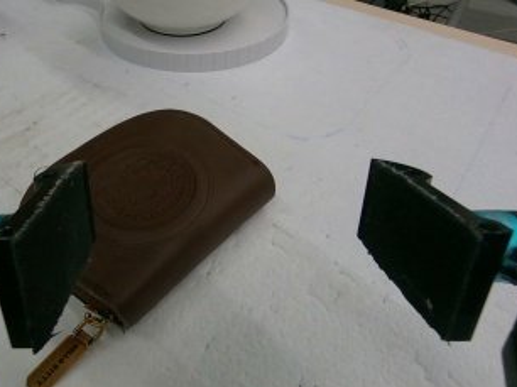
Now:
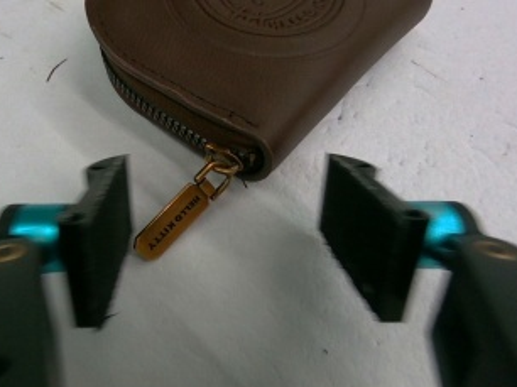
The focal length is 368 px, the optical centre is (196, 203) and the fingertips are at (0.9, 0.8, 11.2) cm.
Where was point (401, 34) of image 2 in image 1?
[255, 208]
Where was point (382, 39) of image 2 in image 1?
[234, 216]
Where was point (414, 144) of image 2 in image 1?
[263, 294]
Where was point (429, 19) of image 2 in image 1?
[293, 189]
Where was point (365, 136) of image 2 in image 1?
[224, 288]
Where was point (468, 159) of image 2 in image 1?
[305, 305]
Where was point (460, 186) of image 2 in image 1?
[293, 329]
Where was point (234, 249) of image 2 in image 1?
[104, 384]
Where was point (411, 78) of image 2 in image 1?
[270, 238]
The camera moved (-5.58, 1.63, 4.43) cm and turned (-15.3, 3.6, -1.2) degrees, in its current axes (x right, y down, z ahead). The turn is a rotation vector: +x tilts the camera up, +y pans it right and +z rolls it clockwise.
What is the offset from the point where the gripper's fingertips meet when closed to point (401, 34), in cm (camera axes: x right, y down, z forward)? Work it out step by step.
In image 1: (255, 208)
Lens distortion: small
With the camera's turn undone = (255, 208) rotated by (15.3, -3.6, 1.2) degrees = (234, 109)
Disparity in x = 234 - 401 = -167 px
Pixels from centre = 234 - 196 = 38 px
Depth = (focal length * move right - pixels from centre * move ahead) / disparity = (368 * (-5.58) - 38 * 4.43) / (-167) = (-2053.44 - 168.34) / (-167) = -2221.78 / (-167) = 13.3 cm
Right of the camera = (x - centre x) * depth / focal length = (401 - 196) * 13.3 / 368 = 7.4 cm
Down from the camera = (y - centre y) * depth / focal length = (34 - 203) * 13.3 / 368 = -6.1 cm
Offset = (right, down, depth) - fingertips = (7.4, -6.1, 13.3) - (0.9, 0.8, 11.2) = (6.5, -6.9, 2.1) cm
Between the fingers? no
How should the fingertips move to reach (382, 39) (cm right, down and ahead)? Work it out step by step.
In image 1: (234, 216)
Lens distortion: small
With the camera's turn undone = (234, 216) rotated by (15.3, -3.6, 1.2) degrees = (212, 117)
Disparity in x = 212 - 382 = -170 px
Pixels from centre = 212 - 196 = 16 px
Depth = (focal length * move right - pixels from centre * move ahead) / disparity = (368 * (-5.58) - 16 * 4.43) / (-170) = (-2053.44 - 70.88) / (-170) = -2124.32 / (-170) = 12.5 cm
Right of the camera = (x - centre x) * depth / focal length = (382 - 196) * 12.5 / 368 = 6.3 cm
Down from the camera = (y - centre y) * depth / focal length = (39 - 203) * 12.5 / 368 = -5.6 cm
Offset = (right, down, depth) - fingertips = (6.3, -5.6, 12.5) - (0.9, 0.8, 11.2) = (5.4, -6.4, 1.3) cm
Between the fingers? no
